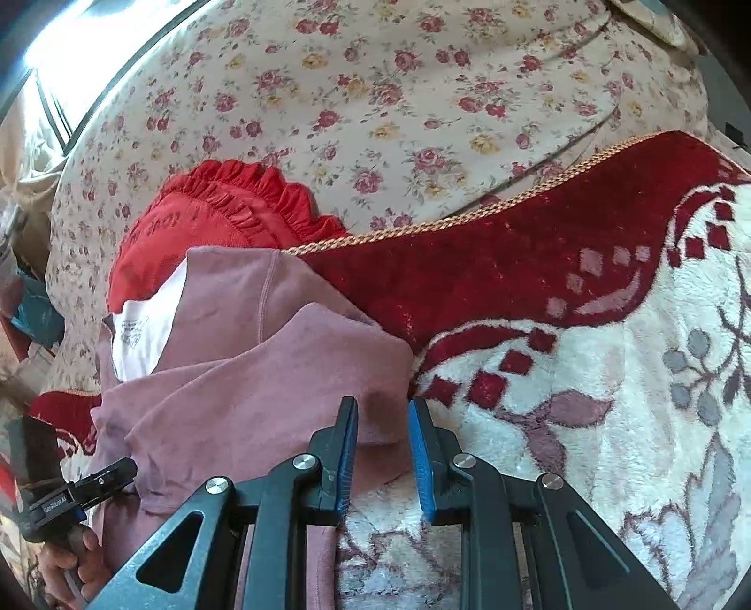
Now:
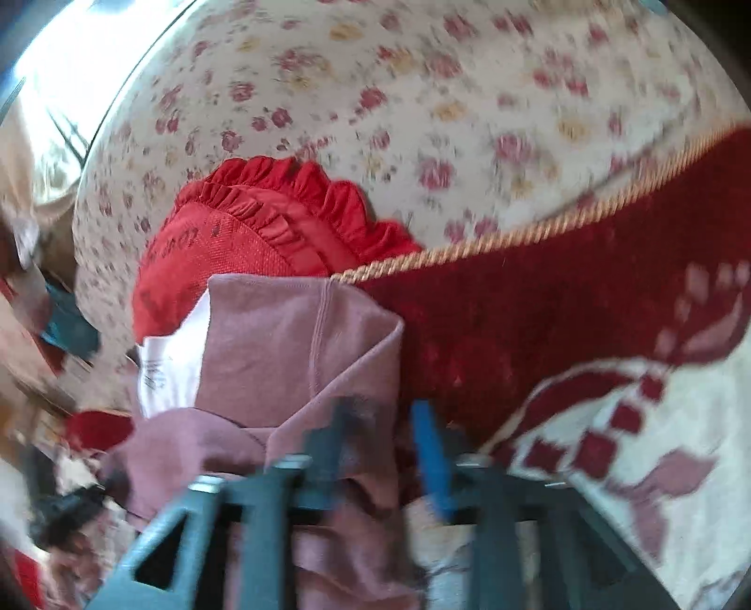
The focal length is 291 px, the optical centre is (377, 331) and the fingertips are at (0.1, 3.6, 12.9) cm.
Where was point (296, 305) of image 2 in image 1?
[253, 266]
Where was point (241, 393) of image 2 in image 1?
[205, 335]
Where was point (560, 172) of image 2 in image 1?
[467, 179]
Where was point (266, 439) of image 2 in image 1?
[222, 368]
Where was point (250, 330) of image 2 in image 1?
[216, 286]
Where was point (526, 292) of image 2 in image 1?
[429, 266]
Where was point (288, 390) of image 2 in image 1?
[241, 329]
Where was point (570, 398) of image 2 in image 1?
[464, 346]
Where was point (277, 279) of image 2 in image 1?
[241, 249]
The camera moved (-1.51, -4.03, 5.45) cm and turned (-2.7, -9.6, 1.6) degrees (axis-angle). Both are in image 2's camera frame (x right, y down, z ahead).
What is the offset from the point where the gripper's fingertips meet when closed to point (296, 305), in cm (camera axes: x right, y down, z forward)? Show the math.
Same point in image 1: (253, 266)
Lens distortion: too large to triangulate
Depth ~ 15.1 cm
Right of the camera = (x - centre x) * depth / focal length = (296 - 377) * 15.1 / 291 = -4.2 cm
Down from the camera = (y - centre y) * depth / focal length = (305 - 331) * 15.1 / 291 = -1.3 cm
From the fingertips = (right, down, depth) - fingertips = (-4.2, -1.3, 15.1) - (0.1, 3.6, 12.9) = (-4.3, -4.9, 2.2) cm
Between the fingers? no
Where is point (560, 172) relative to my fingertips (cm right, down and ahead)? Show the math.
Same point in image 1: (467, 179)
Lens distortion: too large to triangulate
Depth ~ 15.4 cm
Right of the camera ~ 13.1 cm
Down from the camera ~ -11.4 cm
From the fingertips = (right, down, depth) - fingertips = (13.1, -11.4, 15.4) - (0.1, 3.6, 12.9) = (13.0, -15.0, 2.5) cm
Between the fingers? no
